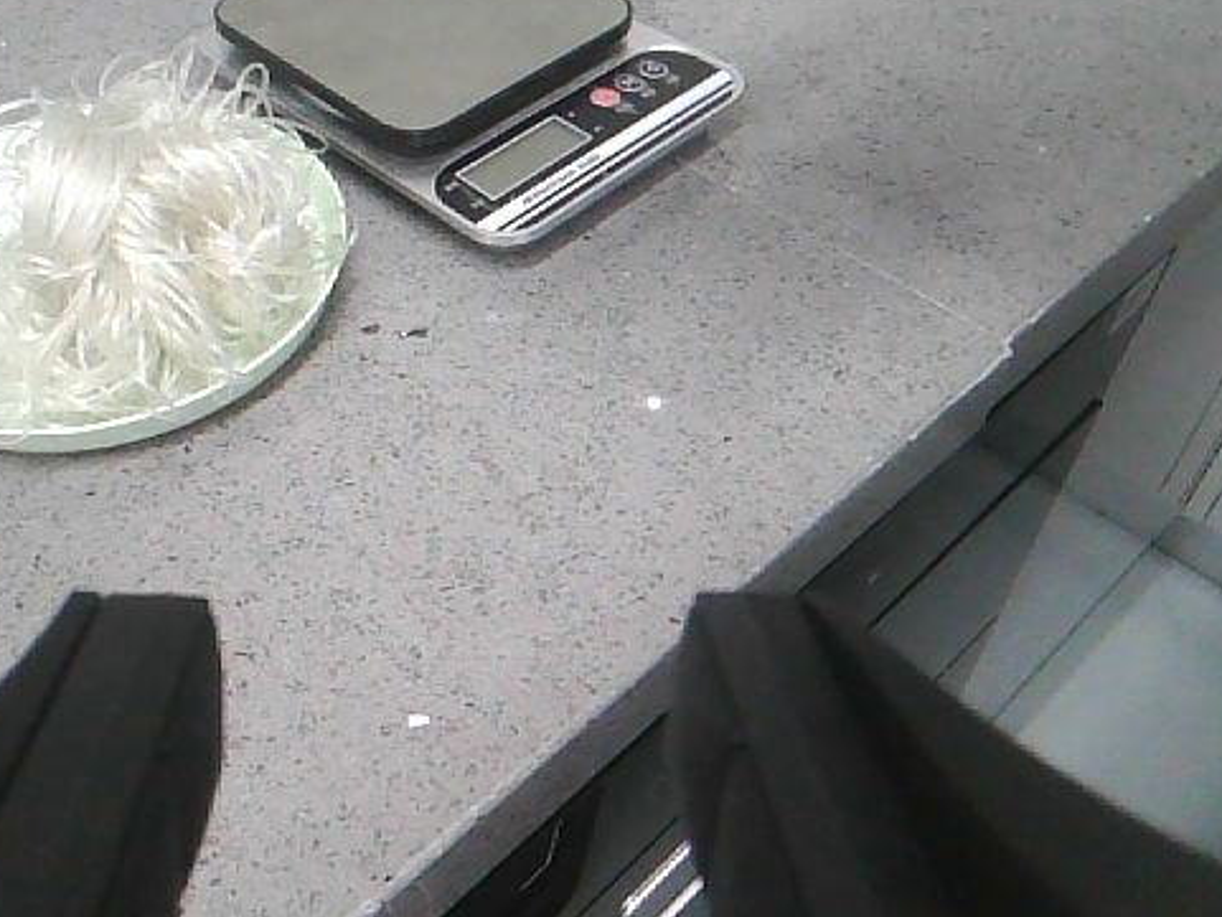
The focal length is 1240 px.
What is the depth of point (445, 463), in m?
0.401
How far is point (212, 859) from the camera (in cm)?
31.4
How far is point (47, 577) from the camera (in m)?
0.377
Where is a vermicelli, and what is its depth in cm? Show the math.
Position in the image: (133, 234)
Opposite edges: (82, 101), (180, 400)
Size in pixels = √((180 - 82)² + (400 - 101)²) = 315 px
Actual size ≈ 10.1 cm
Distance from the camera = focal length · actual size / size in pixels = 1240 · 10.1 / 315 = 39.8 cm
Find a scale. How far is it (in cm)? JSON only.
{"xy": [463, 69], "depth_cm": 49.4}
